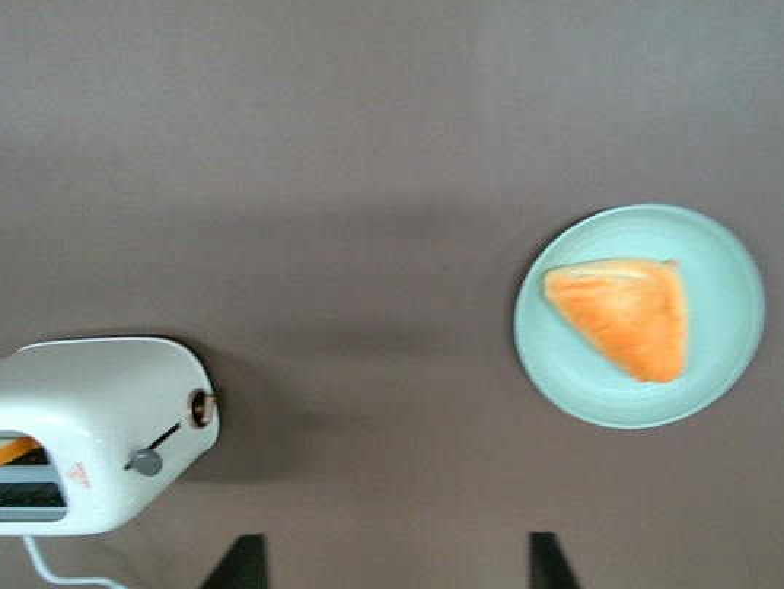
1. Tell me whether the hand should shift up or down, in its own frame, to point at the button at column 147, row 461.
In the tool frame, the vertical direction toward the button at column 147, row 461 is down.
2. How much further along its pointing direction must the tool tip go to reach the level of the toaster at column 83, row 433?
The toaster at column 83, row 433 is 27 centimetres ahead.
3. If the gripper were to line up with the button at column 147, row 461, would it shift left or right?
The button at column 147, row 461? left.
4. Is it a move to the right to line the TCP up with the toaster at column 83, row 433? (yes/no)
No
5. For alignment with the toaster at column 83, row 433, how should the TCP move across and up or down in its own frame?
It's 26 centimetres left and 5 centimetres down in the gripper's frame.
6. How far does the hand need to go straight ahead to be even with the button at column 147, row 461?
29 centimetres forward.
